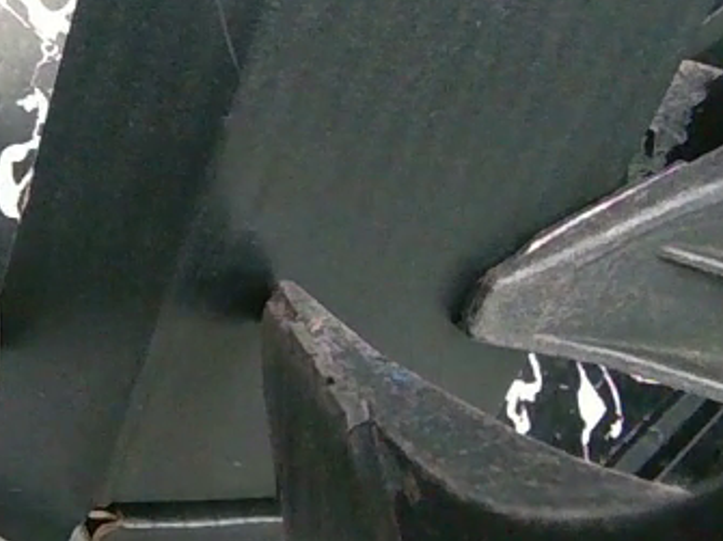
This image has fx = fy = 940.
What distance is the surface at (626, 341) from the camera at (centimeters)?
The surface at (626, 341) sits about 18.8 cm away.
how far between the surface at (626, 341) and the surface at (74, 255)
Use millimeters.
My estimate is 105 mm.
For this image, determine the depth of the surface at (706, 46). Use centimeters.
The depth is 21.1 cm.
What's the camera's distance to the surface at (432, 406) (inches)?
3.9 in.
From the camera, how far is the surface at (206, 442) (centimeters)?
Roughly 16.1 cm from the viewpoint.
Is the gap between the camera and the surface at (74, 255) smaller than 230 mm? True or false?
True.
